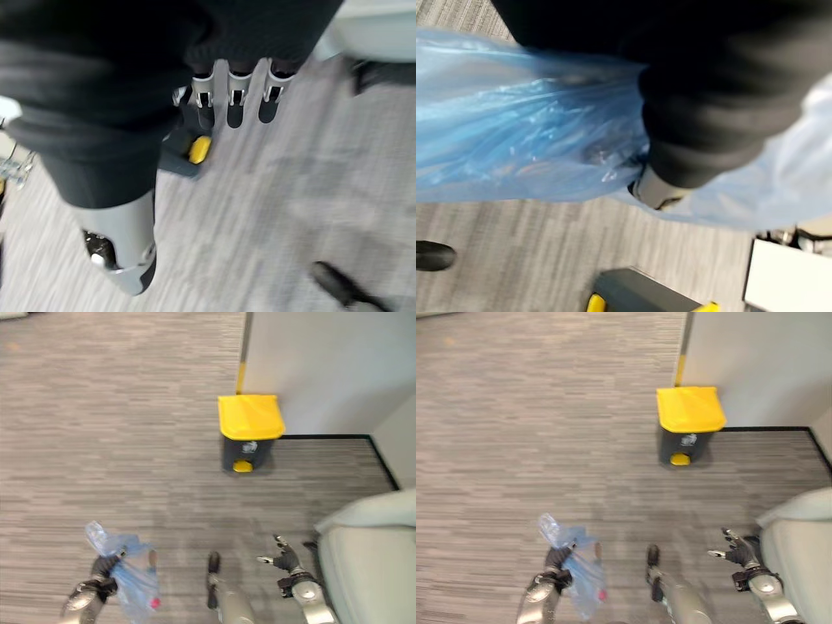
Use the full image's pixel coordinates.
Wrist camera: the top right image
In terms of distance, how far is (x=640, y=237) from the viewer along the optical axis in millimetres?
1094

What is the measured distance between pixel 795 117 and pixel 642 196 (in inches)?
2.08

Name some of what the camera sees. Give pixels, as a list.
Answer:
- bag (514, 130)

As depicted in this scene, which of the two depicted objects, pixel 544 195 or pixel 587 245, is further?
pixel 587 245

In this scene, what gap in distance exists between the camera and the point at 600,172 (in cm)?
9.6

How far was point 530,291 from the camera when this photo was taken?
0.712 metres

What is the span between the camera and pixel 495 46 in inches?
3.91

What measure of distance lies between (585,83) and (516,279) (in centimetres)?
78.8

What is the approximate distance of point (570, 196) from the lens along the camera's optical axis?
109 millimetres

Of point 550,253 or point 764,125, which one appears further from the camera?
point 550,253

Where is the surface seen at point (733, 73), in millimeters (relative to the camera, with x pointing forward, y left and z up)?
(38, -19, 18)

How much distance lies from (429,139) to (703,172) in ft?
0.399

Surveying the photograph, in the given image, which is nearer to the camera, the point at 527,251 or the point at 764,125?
the point at 764,125

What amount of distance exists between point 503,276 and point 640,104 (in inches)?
30.54

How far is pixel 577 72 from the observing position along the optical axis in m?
0.097

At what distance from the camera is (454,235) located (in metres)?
0.544

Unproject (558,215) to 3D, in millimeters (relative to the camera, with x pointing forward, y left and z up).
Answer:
(747, 257, -175)

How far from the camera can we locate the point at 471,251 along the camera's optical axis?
1.890ft
